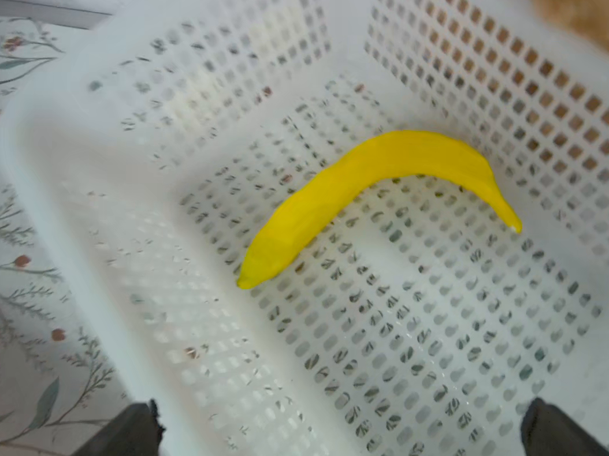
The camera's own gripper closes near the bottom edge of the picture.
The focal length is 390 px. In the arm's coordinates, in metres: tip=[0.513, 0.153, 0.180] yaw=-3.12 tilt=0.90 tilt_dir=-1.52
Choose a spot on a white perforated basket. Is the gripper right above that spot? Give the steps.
White perforated basket: pixel (212, 38)
Spot straight below the gripper: (352, 414)
Error right in the image ≈ -0.092 m
Error up in the image ≈ 0.207 m
Image right, in the arm's axes = (cos(yaw), sin(yaw)) = (cos(-3.12), sin(-3.12)) = (-1.000, -0.022)
Image up, in the arm's axes = (-sin(yaw), cos(yaw)) = (0.022, -1.000)
Move = error right × image right + error up × image up = -0.092 × (-1.000, -0.022) + 0.207 × (0.022, -1.000) = (0.097, -0.205) m
New position = tip + move = (0.513, 0.153) + (0.097, -0.205) = (0.610, -0.052) m
Distance to move = √(0.097² + (-0.205)²) = 0.227 m
Lined up (within 0.02 m)? 0.227 ≥ 0.02, so no
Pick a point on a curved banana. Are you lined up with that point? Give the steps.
Curved banana: pixel (355, 172)
Spot straight below the gripper: (352, 414)
Error right in the image ≈ 0.002 m
Error up in the image ≈ 0.147 m
Image right, in the arm's axes = (cos(yaw), sin(yaw)) = (cos(-3.12), sin(-3.12)) = (-1.000, -0.022)
Image up, in the arm's axes = (-sin(yaw), cos(yaw)) = (0.022, -1.000)
Move = error right × image right + error up × image up = 0.002 × (-1.000, -0.022) + 0.147 × (0.022, -1.000) = (0.001, -0.147) m
New position = tip + move = (0.513, 0.153) + (0.001, -0.147) = (0.514, 0.006) m
Distance to move = √(0.001² + (-0.147)²) = 0.147 m
Lined up (within 0.02 m)? 0.147 ≥ 0.02, so no
